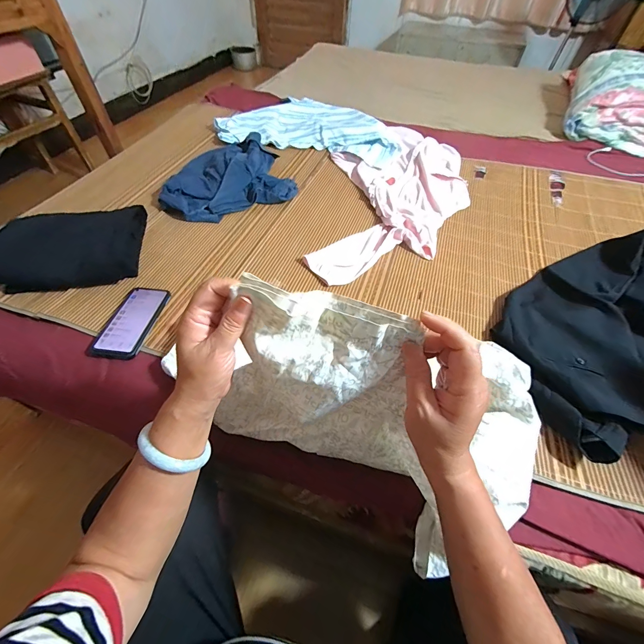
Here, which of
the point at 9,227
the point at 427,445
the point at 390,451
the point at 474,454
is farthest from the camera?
the point at 9,227

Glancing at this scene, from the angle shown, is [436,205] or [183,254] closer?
[183,254]

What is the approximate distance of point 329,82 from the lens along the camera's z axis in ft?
4.850

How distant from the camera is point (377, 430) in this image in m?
0.375

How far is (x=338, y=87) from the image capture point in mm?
1465

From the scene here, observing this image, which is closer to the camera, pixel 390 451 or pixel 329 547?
pixel 390 451

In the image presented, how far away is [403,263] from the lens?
2.388 ft

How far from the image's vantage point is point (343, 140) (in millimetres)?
1032

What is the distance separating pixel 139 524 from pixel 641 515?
0.628 m

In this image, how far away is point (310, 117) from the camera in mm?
1096

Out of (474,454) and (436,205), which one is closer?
(474,454)

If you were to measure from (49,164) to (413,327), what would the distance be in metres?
2.084

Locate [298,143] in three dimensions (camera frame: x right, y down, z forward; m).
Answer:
(-0.079, -0.592, 1.043)

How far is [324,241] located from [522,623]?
69.5cm

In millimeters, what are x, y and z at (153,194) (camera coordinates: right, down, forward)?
(-453, -343, 845)

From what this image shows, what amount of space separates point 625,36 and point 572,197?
1.697 m

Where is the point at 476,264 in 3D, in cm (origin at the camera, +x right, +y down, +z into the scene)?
(37.3, -13.8, 76.1)

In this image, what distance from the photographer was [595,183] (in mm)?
961

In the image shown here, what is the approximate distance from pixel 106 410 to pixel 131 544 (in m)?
0.297

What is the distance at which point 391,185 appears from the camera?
3.043ft

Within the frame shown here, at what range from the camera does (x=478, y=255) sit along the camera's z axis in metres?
0.785

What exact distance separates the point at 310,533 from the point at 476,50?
9.146 ft

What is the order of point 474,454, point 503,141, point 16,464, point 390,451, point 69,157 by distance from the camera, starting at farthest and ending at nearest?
1. point 69,157
2. point 503,141
3. point 16,464
4. point 474,454
5. point 390,451
